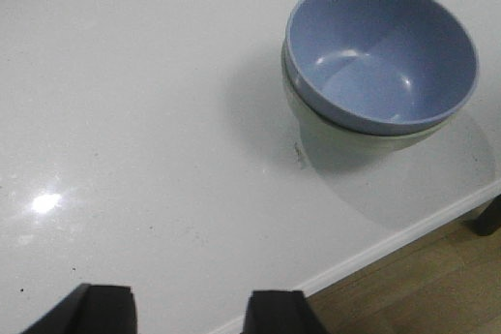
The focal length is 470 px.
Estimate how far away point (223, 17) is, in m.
0.441
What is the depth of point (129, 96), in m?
0.404
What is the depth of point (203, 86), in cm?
40.7
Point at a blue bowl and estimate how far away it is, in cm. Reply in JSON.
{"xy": [383, 67], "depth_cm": 38.4}
